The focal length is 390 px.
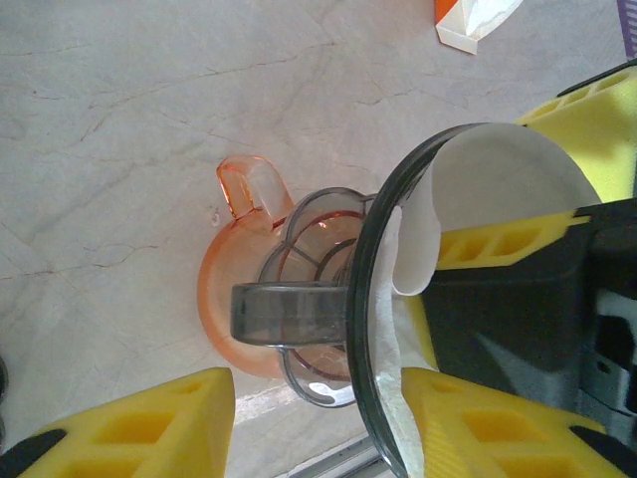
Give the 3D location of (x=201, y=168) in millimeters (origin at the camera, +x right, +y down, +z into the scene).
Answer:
(-67, -43, 234)

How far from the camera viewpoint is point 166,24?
23.0cm

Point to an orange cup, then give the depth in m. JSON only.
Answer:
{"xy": [214, 299], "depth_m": 0.230}

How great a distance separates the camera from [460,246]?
0.343ft

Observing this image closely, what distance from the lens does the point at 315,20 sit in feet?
0.925

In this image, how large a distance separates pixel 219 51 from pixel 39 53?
3.81 inches

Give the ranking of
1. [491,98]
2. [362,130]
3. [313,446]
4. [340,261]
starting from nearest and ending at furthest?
[340,261], [313,446], [362,130], [491,98]

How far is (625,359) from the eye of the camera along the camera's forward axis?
79mm

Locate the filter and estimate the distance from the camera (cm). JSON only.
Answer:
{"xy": [498, 169], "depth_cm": 11.5}

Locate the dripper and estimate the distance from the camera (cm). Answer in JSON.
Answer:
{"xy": [289, 314], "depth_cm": 11.5}

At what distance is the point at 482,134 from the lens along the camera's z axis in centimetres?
10.7

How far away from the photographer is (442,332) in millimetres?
101

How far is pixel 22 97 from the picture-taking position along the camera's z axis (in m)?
0.193

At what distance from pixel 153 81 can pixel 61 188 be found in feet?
0.262

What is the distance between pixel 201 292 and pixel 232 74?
138mm

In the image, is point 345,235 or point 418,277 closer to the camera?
point 418,277

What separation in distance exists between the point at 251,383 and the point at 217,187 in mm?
121

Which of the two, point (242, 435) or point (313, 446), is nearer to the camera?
point (242, 435)

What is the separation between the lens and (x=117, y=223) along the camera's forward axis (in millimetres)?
210

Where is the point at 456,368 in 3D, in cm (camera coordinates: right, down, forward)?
(3.9, 3.5, 10.5)
